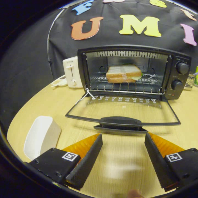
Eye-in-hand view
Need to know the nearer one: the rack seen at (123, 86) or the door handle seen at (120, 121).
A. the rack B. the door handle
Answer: B
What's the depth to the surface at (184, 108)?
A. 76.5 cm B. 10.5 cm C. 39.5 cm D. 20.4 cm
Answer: D
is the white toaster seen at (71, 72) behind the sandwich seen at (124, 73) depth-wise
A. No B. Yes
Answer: B
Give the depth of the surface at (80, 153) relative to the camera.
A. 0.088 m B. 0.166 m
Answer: A
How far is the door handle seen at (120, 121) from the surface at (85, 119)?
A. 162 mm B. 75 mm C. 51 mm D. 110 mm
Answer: B
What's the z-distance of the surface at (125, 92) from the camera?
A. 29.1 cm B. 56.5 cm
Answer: A
